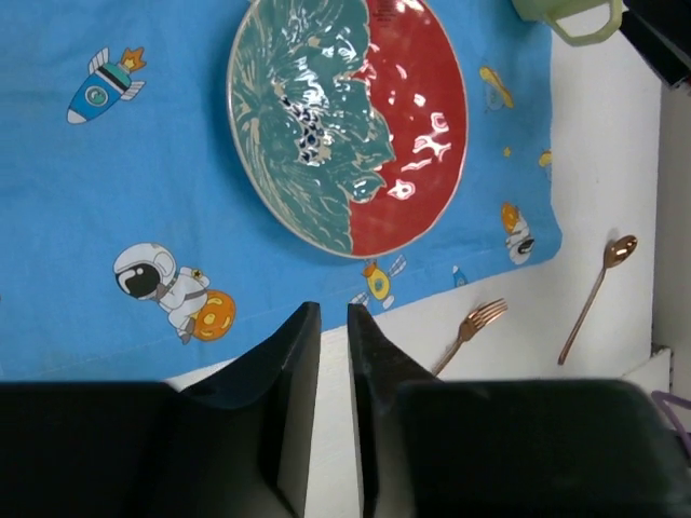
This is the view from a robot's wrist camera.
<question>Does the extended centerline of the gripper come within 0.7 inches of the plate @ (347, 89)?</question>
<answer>no</answer>
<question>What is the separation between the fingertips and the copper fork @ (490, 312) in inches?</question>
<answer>approx. 13.7 inches</answer>
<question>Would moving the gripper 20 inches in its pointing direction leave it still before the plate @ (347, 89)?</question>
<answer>no</answer>
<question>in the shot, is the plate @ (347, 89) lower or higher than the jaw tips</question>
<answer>higher</answer>
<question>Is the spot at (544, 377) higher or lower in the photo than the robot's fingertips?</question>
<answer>lower</answer>
